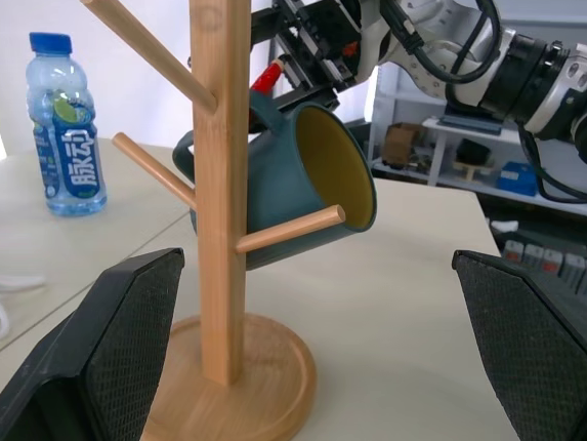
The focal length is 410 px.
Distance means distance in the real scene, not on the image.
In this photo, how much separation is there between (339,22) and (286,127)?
0.388 feet

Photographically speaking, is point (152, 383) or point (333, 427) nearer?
point (152, 383)

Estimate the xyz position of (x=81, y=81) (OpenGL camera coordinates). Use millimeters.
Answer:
(-244, 160, -463)

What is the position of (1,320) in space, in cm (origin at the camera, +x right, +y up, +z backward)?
(-22.5, -7.7, -30.3)

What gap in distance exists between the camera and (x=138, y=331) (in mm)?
73

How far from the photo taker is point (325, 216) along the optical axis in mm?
191

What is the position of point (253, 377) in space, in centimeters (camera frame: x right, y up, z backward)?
(-2.6, -10.5, -26.5)

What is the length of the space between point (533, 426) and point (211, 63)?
0.173 metres

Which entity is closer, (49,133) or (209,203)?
(209,203)

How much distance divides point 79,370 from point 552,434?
7.3 cm

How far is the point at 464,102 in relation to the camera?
339 mm

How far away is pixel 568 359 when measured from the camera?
6.2cm

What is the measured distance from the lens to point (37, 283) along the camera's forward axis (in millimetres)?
357

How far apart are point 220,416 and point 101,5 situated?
21.5cm

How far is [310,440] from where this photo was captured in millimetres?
239

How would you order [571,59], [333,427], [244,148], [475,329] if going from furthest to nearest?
[571,59], [333,427], [244,148], [475,329]

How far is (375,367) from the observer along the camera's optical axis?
299 mm

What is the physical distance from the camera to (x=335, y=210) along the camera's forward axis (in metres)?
0.190

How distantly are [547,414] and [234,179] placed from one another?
0.528 ft

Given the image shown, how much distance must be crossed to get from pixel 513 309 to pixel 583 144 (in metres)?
0.299

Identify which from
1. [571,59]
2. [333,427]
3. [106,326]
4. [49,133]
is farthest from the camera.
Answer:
[49,133]

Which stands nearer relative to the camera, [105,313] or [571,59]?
[105,313]

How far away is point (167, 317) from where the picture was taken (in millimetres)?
89
